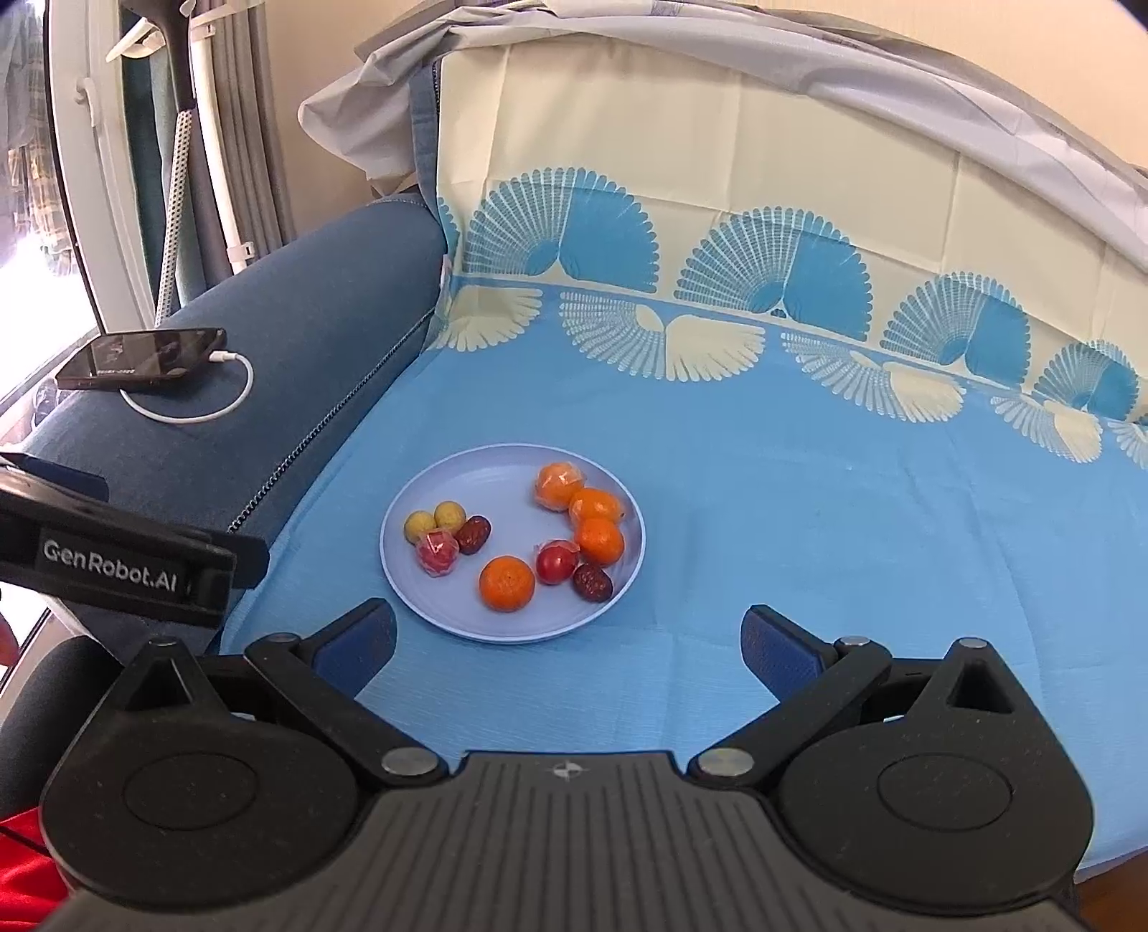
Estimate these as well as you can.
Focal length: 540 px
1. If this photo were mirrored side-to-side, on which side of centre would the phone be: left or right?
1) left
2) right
2)
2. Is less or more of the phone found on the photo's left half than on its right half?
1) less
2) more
2)
